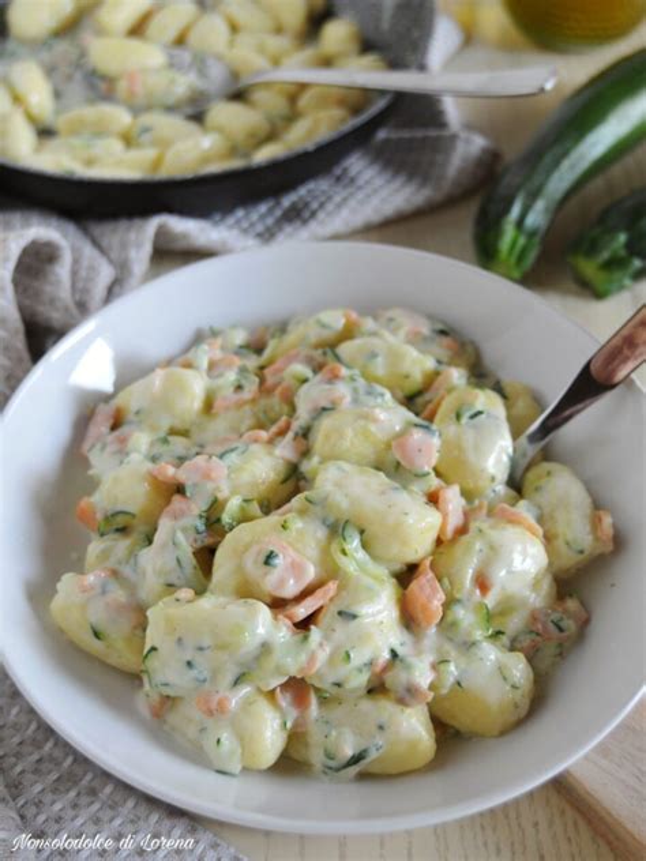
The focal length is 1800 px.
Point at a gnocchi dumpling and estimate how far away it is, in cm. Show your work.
Pixel: (214, 643)
Endpoints: (146, 643), (316, 649)
Span in pixels = √((316 − 146)² + (649 − 643)²) = 170 px
True span ≈ 3.9 cm
Distance = focal length × true span / span in pixels = 1800 × 3.9 / 170 = 41.3 cm
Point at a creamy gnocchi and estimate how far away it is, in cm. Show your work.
Pixel: (325, 542)
Endpoints: (90, 472), (586, 619)
Span in pixels = √((586 − 90)² + (619 − 472)²) = 517 px
True span ≈ 12.6 cm
Distance = focal length × true span / span in pixels = 1800 × 12.6 / 517 = 43.9 cm
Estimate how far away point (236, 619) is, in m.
0.41
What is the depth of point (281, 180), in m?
0.57
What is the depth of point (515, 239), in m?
0.57
